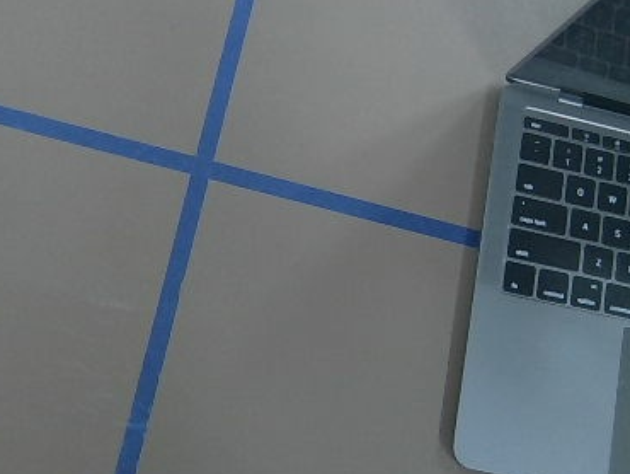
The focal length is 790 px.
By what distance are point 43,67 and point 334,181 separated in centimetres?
16.9

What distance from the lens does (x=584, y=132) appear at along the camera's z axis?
0.463m

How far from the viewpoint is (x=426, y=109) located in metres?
0.454

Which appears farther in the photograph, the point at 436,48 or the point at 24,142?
the point at 436,48

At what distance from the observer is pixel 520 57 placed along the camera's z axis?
472mm

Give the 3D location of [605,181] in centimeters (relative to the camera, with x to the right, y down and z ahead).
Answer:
(16.3, -3.1, 46.0)

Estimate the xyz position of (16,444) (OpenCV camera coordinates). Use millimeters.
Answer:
(-146, 101, 377)

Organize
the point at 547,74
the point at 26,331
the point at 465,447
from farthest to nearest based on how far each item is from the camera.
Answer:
the point at 547,74, the point at 465,447, the point at 26,331

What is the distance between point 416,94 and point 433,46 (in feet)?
0.103

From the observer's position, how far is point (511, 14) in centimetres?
47.5

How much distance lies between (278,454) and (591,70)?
0.859 ft

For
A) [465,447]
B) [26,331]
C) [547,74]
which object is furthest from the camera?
[547,74]

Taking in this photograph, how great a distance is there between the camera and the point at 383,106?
1.472 ft

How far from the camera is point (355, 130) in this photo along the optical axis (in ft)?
1.452

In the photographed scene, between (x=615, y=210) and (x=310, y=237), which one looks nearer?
(x=310, y=237)

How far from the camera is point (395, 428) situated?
41.8 centimetres

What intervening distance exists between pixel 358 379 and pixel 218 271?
3.64 inches

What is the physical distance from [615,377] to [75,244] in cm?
29.6

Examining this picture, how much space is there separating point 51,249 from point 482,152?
0.798 feet

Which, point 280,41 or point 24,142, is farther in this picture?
point 280,41

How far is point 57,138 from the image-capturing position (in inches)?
16.02

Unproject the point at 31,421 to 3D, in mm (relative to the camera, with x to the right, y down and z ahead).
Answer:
(-140, 91, 380)

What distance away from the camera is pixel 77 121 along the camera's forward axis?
0.411 metres
